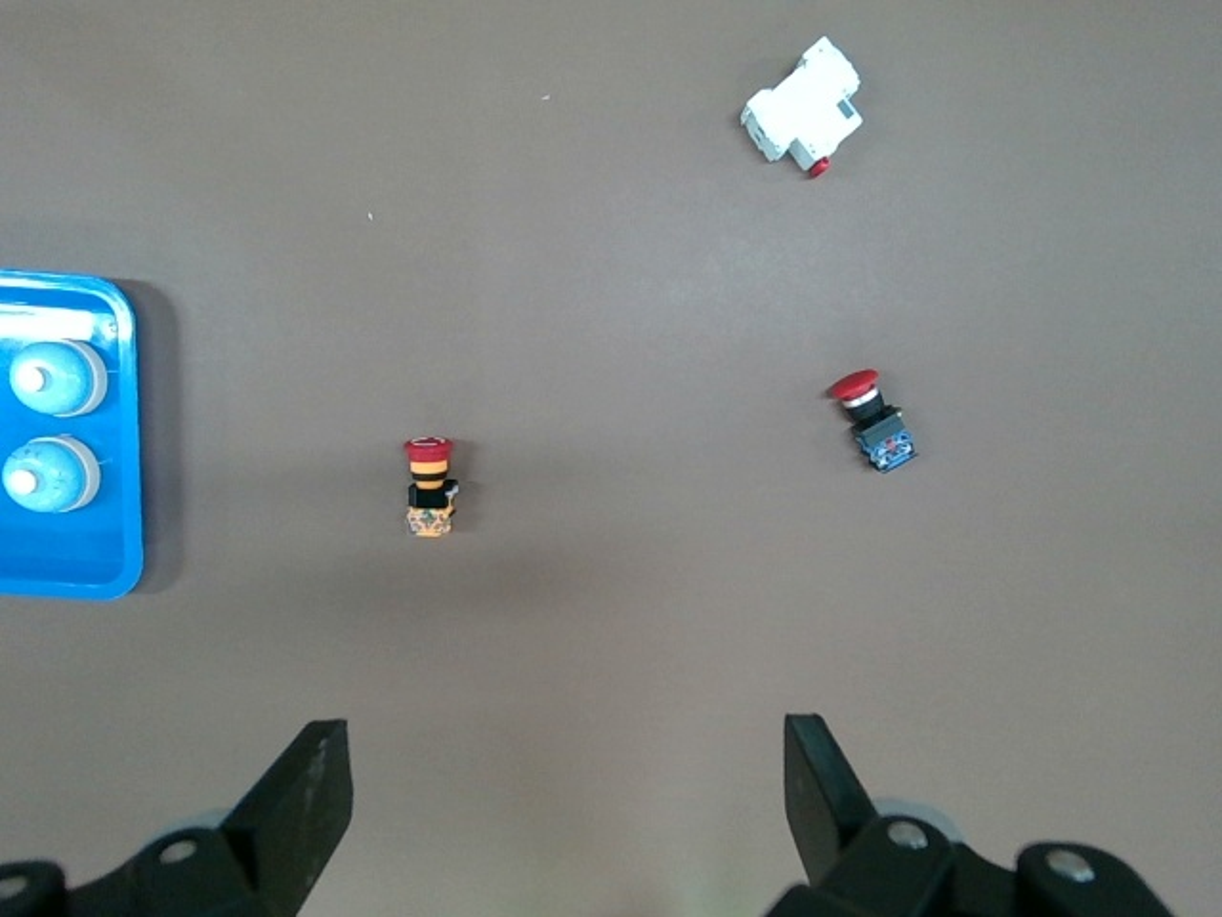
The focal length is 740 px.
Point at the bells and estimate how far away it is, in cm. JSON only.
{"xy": [56, 375], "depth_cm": 57.0}
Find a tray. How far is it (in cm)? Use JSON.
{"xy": [115, 554], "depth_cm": 62.8}
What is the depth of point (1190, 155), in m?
0.57
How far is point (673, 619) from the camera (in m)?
0.64
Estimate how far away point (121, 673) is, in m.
0.65
